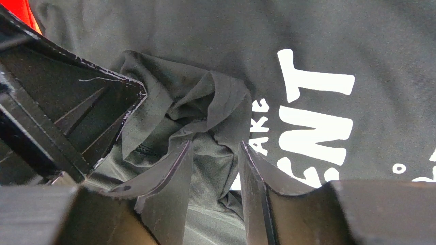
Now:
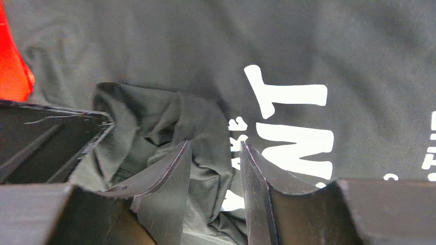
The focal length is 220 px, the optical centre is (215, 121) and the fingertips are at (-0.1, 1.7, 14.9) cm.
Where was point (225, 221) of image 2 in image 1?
[232, 199]
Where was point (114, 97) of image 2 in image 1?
[144, 67]
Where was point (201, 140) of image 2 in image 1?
[223, 119]
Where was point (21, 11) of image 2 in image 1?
out of view
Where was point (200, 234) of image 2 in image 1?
[207, 210]
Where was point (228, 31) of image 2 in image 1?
[267, 13]
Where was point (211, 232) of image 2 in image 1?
[219, 208]
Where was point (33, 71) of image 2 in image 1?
[45, 29]
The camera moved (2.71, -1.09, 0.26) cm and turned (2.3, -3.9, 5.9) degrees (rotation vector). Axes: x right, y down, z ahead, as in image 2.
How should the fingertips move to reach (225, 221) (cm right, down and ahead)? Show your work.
In image 1: (232, 199)
Lens distortion: small
With the camera's turn undone = (232, 199) rotated by (-2.3, 3.9, -5.9) degrees = (256, 207)
Disparity in x = 256 − 225 = 31 px
Pixels from centre = 256 − 215 = 41 px
Depth = (focal length × move right − pixels from centre × move ahead) / disparity = (220 × 2.71 − 41 × 0.26) / 31 = (596.2 − 10.66) / 31 = 585.54 / 31 = 18.9 cm
Right of the camera = (x − centre x) × depth / focal length = (225 − 215) × 18.9 / 220 = 0.9 cm
Down from the camera = (y − centre y) × depth / focal length = (221 − 121) × 18.9 / 220 = 8.6 cm
From the fingertips = (right, down, depth) − fingertips = (0.9, 8.6, 18.9) − (-0.1, 1.7, 14.9) = (1.0, 6.9, 4.0) cm
Would the fingertips close on that exact spot? no
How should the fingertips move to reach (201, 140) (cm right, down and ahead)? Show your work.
In image 1: (223, 119)
Lens distortion: small
With the camera's turn undone = (223, 119) rotated by (-2.3, 3.9, -5.9) degrees = (238, 126)
Disparity in x = 238 − 201 = 37 px
Pixels from centre = 238 − 215 = 23 px
Depth = (focal length × move right − pixels from centre × move ahead) / disparity = (220 × 2.71 − 23 × 0.26) / 37 = (596.2 − 5.98) / 37 = 590.22 / 37 = 16.0 cm
Right of the camera = (x − centre x) × depth / focal length = (201 − 215) × 16.0 / 220 = -1.0 cm
Down from the camera = (y − centre y) × depth / focal length = (140 − 121) × 16.0 / 220 = 1.4 cm
From the fingertips = (right, down, depth) − fingertips = (-1.0, 1.4, 16.0) − (-0.1, 1.7, 14.9) = (-0.9, -0.3, 1.1) cm
Would the fingertips close on that exact spot? maybe
